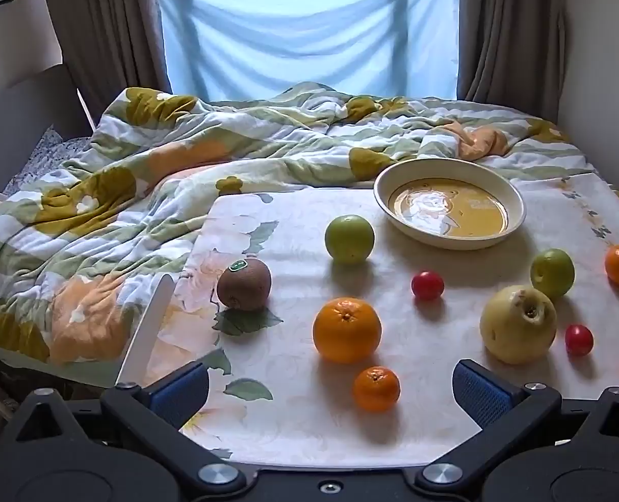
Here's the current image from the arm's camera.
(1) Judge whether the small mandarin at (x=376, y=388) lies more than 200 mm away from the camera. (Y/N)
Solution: Y.
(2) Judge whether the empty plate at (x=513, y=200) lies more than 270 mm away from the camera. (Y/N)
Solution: Y.
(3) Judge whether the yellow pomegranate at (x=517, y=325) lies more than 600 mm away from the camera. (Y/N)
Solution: N.
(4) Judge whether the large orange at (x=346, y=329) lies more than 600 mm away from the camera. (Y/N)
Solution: N.
